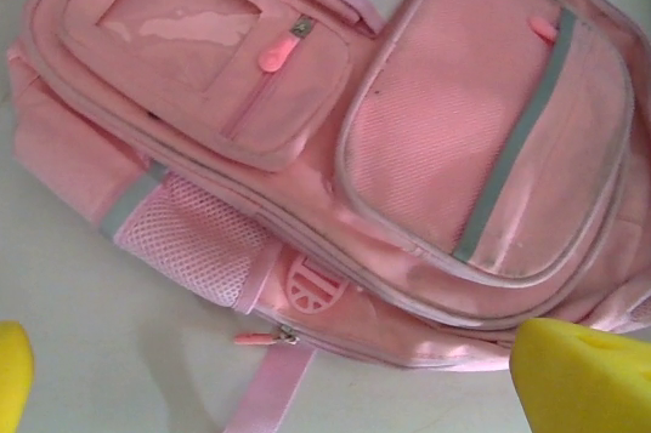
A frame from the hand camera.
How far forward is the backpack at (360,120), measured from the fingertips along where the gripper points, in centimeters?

18.8

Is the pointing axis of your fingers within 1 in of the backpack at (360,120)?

no

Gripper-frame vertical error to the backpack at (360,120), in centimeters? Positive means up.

-2.6

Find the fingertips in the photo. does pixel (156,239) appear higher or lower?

higher

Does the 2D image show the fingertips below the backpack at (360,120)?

yes

